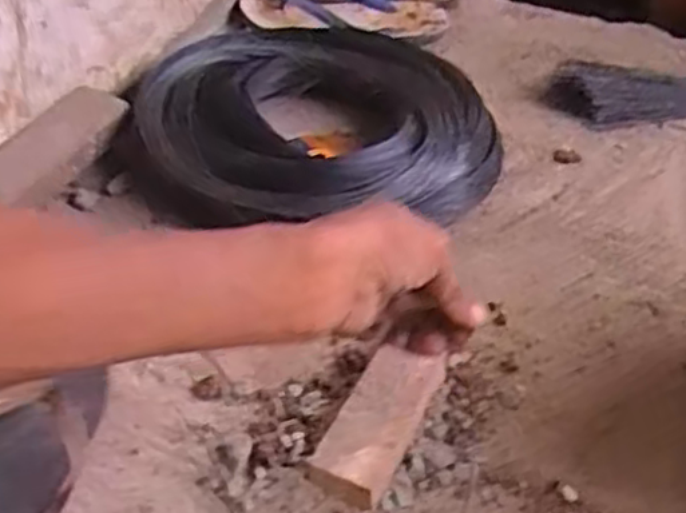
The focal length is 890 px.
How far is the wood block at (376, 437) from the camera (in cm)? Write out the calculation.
Edge pixels: (440, 355), (346, 504)
True size ≈ 13.5 cm
Size in pixels = sqrt((440 - 346)^2 + (504 - 355)^2) = 176 px
Distance = focal length * true size / size in pixels = 890 * 13.5 / 176 = 68.3 cm
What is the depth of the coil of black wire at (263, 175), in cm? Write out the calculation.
Edge pixels: (113, 140), (502, 140)
True size ≈ 41.3 cm
Size in pixels = 502 - 113 = 389 px
Distance = focal length * true size / size in pixels = 890 * 41.3 / 389 = 94.5 cm
